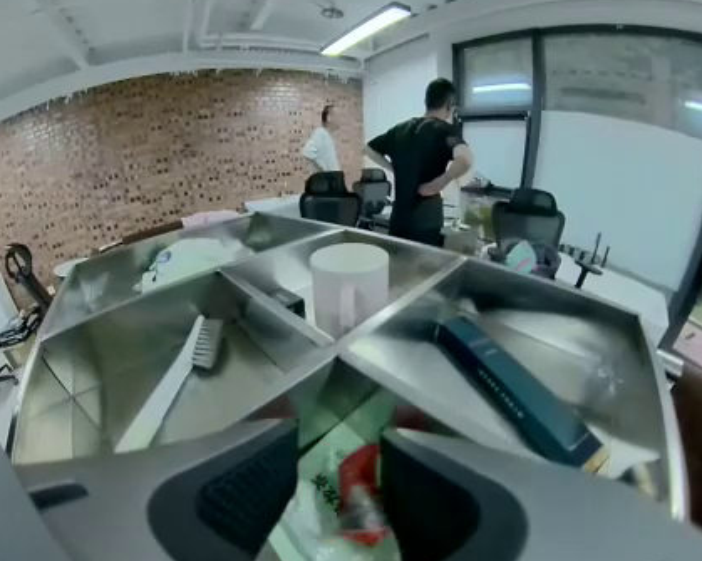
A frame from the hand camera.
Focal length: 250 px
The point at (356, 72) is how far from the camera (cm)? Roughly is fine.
296 centimetres
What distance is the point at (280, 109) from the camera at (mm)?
2896 millimetres
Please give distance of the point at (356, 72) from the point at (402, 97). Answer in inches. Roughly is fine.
35 inches
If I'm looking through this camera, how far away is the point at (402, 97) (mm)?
2682 millimetres
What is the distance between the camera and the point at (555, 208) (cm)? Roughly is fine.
140 centimetres
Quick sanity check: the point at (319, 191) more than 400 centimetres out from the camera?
no
